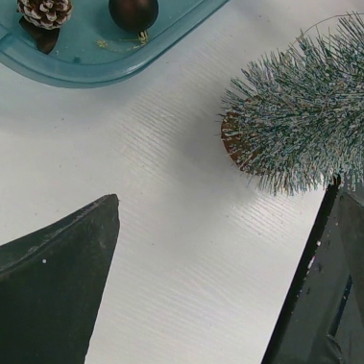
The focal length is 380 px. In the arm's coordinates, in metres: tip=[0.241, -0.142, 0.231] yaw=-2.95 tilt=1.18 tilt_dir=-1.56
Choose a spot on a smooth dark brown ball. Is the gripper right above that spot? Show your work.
Smooth dark brown ball: pixel (134, 6)
Going straight down, the gripper lands at: (134, 234)
Gap right in the picture ≈ -0.021 m
Gap up in the picture ≈ 0.208 m
Picture right, in the arm's axes = (cos(yaw), sin(yaw)) = (cos(-2.95), sin(-2.95)) = (-0.982, -0.190)
Picture up, in the arm's axes = (-sin(yaw), cos(yaw)) = (0.190, -0.982)
Move = gap right × picture right + gap up × picture up = -0.021 × (-0.982, -0.190) + 0.208 × (0.190, -0.982) = (0.060, -0.200) m
Target = tip + move = (0.241, -0.142) + (0.060, -0.200) = (0.301, -0.342) m
Distance to move = √(0.060² + (-0.200)²) = 0.209 m
Lined up (within 0.02 m)? 0.209 ≥ 0.02, so no
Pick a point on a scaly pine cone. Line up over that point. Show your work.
Scaly pine cone: pixel (44, 2)
Going straight down, the gripper lands at: (134, 234)
Gap right in the picture ≈ -0.096 m
Gap up in the picture ≈ 0.192 m
Picture right, in the arm's axes = (cos(yaw), sin(yaw)) = (cos(-2.95), sin(-2.95)) = (-0.982, -0.190)
Picture up, in the arm's axes = (-sin(yaw), cos(yaw)) = (0.190, -0.982)
Move = gap right × picture right + gap up × picture up = -0.096 × (-0.982, -0.190) + 0.192 × (0.190, -0.982) = (0.131, -0.170) m
Target = tip + move = (0.241, -0.142) + (0.131, -0.170) = (0.372, -0.312) m
Distance to move = √(0.131² + (-0.170)²) = 0.215 m
Lined up to begin with (within 0.02 m)? 0.215 ≥ 0.02, so no
